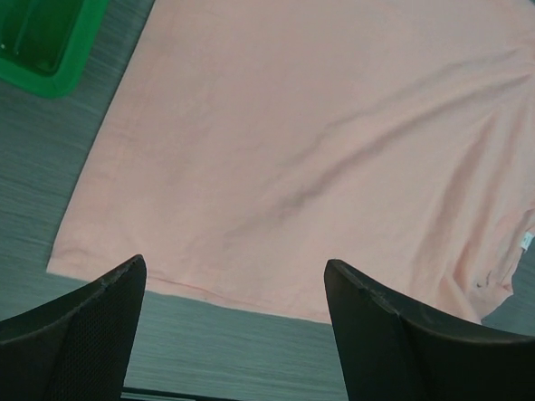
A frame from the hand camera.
how far do the fingers have to go forward to get to the pink cloth near (282, 136)
I need it in m. No need to be exact.
roughly 0.20 m
Please report the left/right offset of the pink cloth near (282, 136) from the gripper. I need it in m. No need to be exact.
0.04 m to the right
